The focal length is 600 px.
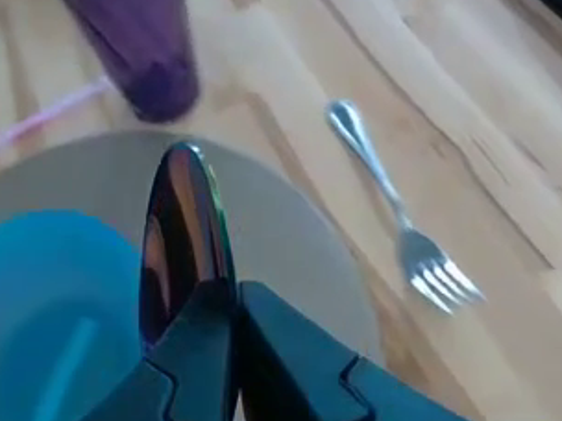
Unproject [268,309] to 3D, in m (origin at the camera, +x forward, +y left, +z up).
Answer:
(0.093, 0.002, -0.015)

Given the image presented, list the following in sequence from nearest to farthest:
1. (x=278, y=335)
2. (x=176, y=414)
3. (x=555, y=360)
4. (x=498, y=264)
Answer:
(x=176, y=414) → (x=278, y=335) → (x=555, y=360) → (x=498, y=264)

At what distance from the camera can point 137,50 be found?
406mm

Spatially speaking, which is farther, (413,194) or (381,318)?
(413,194)

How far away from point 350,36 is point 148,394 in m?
0.477

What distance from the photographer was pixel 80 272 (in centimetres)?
39.3

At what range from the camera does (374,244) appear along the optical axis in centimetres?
41.3

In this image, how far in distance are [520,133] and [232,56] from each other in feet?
0.753

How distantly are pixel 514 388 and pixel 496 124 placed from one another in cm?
18.5

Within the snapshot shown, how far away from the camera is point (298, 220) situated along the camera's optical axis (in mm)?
425

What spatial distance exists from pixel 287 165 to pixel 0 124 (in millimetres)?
259

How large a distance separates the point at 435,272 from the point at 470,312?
3.2 cm

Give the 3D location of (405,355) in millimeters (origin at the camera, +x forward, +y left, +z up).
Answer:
(375, -73, -87)

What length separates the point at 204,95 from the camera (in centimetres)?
49.4

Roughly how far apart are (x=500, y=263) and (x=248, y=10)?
300 millimetres

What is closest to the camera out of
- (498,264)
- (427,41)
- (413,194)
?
(498,264)

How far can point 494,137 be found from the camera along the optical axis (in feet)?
1.462

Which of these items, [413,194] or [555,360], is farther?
[413,194]

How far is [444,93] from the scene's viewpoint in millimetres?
469

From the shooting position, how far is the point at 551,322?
0.378m

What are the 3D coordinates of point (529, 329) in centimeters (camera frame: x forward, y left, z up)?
(37.8, -14.3, -7.0)

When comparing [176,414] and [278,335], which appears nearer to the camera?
[176,414]

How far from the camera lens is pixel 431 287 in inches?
15.51
